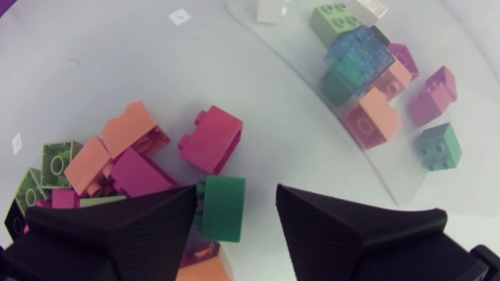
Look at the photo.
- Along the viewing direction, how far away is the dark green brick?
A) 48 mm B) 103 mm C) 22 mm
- B
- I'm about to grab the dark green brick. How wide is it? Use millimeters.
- 19 mm.
